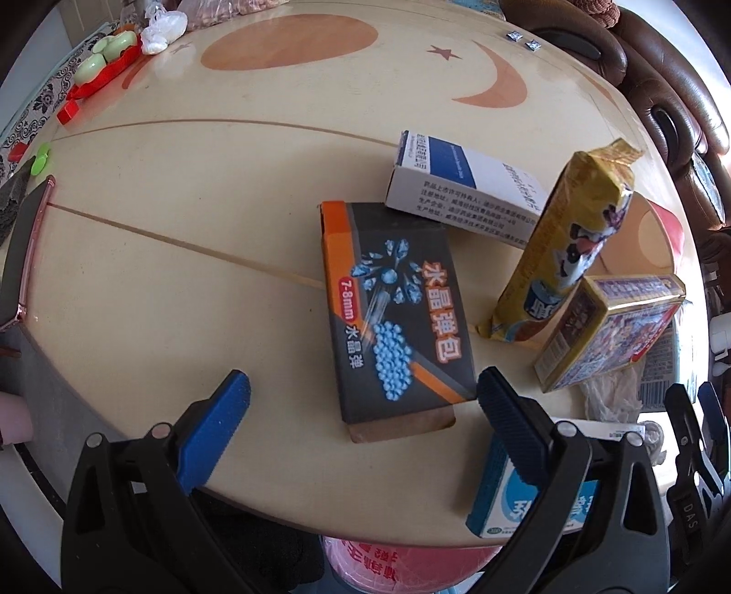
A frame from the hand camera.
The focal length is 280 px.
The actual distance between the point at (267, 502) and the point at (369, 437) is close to 61 millimeters.
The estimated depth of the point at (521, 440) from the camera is 71 millimeters.
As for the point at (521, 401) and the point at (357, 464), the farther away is the point at (357, 464).
